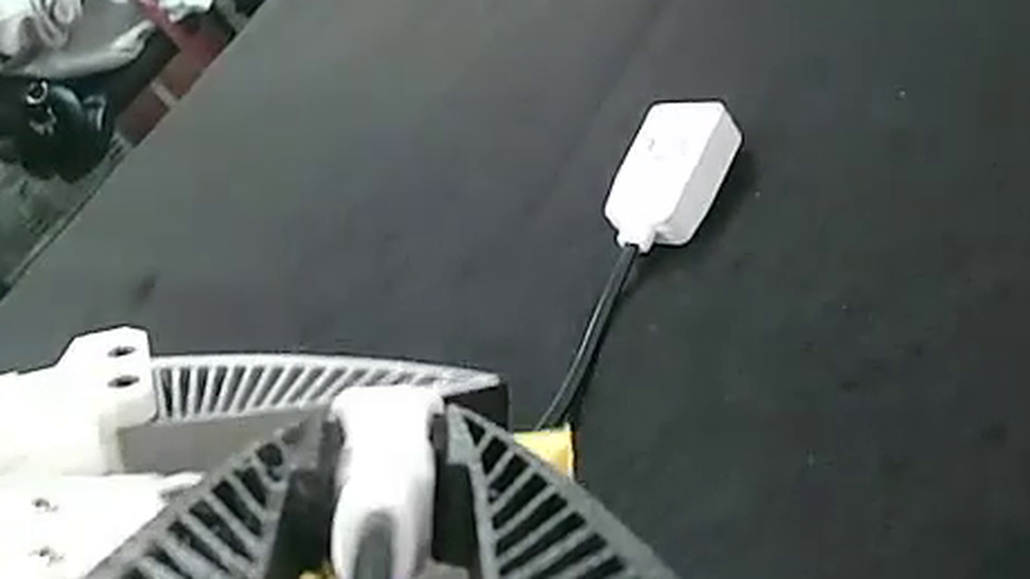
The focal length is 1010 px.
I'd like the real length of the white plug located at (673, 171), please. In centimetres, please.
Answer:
5.6 centimetres.
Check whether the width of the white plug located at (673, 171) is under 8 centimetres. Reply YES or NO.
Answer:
YES.
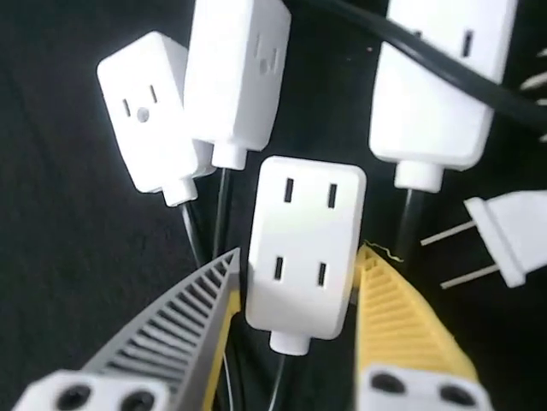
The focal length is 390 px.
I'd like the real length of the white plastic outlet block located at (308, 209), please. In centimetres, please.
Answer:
5.5 centimetres.
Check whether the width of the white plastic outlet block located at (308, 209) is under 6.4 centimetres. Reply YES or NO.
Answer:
YES.
